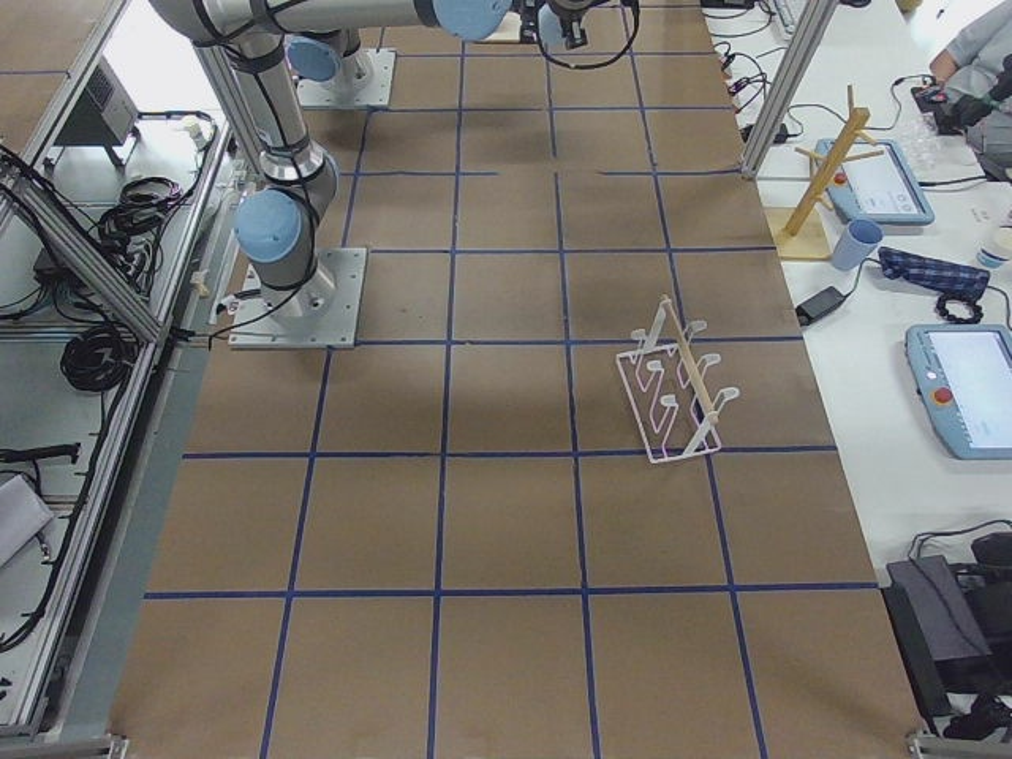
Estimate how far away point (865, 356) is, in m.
1.254
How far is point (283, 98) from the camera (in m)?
0.946
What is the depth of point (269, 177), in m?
1.073
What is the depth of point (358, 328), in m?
1.195
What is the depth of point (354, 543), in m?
0.987
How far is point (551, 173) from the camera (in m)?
1.420
